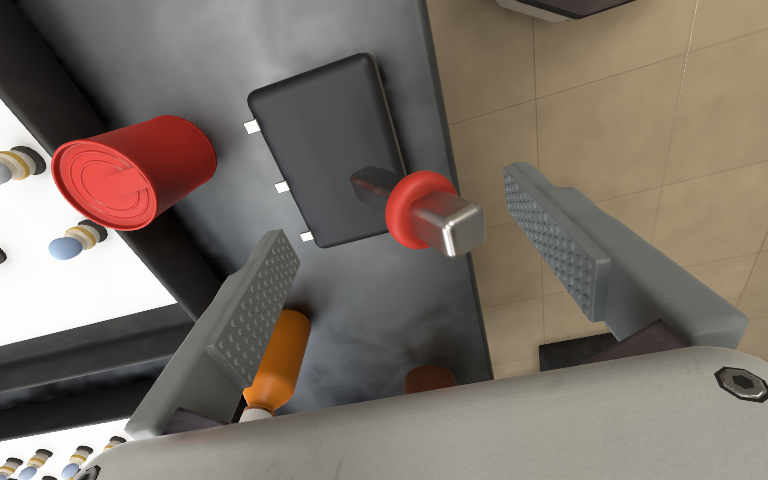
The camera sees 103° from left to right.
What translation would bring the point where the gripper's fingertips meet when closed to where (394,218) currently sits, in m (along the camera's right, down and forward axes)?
(0.000, 0.001, -0.023)

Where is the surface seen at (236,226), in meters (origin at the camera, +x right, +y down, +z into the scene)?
(-0.148, -0.014, 0.308)

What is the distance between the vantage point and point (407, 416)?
0.043m

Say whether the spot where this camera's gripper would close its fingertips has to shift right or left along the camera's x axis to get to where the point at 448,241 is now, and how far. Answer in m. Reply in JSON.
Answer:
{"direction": "right", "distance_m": 0.018}

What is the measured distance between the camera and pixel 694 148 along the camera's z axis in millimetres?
973

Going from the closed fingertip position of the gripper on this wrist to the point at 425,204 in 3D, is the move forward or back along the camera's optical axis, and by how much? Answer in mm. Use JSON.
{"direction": "back", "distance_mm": 30}

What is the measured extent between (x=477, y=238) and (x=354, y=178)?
0.284 ft

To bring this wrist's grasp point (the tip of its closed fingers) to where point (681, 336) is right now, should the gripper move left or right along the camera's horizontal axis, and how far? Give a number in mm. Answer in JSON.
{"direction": "right", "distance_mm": 50}

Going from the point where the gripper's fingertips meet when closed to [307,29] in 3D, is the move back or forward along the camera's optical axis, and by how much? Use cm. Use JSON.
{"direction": "forward", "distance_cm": 7.6}

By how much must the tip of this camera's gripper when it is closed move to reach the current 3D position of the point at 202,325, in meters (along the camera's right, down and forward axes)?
(-0.062, 0.037, -0.047)

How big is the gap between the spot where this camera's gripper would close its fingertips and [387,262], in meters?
0.187

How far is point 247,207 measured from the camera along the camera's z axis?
0.296 metres

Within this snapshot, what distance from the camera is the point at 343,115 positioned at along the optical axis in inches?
8.07

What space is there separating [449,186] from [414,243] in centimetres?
2.8

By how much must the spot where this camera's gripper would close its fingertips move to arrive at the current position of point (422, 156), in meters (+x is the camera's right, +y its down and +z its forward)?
(0.030, -0.064, 0.123)

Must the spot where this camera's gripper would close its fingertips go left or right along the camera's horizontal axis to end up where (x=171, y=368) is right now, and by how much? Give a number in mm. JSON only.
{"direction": "left", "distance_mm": 64}

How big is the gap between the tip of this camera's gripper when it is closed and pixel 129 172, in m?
0.173

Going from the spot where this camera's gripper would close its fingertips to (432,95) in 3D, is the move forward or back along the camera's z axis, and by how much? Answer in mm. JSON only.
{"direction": "forward", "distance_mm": 98}

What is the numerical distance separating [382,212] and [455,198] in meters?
0.048

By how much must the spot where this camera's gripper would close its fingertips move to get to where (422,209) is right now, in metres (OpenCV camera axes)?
(0.011, -0.002, -0.031)
